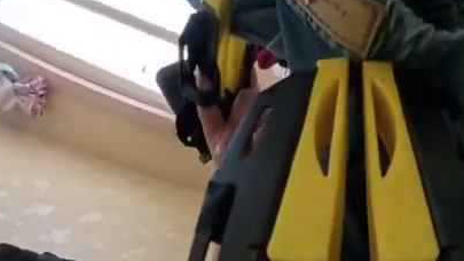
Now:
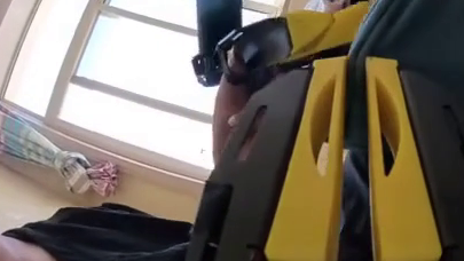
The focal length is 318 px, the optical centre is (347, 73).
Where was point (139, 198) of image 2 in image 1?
[68, 120]
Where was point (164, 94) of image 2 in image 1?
out of view
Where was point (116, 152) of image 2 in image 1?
[49, 62]
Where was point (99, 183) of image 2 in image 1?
[25, 101]
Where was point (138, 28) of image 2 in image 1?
out of view
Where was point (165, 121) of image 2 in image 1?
[106, 30]
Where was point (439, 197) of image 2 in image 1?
on the gripper
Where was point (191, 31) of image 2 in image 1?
out of view
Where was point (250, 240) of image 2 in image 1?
on the gripper
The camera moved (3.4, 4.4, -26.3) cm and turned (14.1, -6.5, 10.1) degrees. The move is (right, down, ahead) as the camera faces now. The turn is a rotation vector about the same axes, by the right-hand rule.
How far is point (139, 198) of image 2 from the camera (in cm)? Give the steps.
In image 1: (68, 120)
Lens distortion: too large to triangulate
Depth by eye ≈ 151.1 cm
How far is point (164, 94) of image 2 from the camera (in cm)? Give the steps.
In image 1: out of view, so can't triangulate
Depth by eye ≈ 180.4 cm
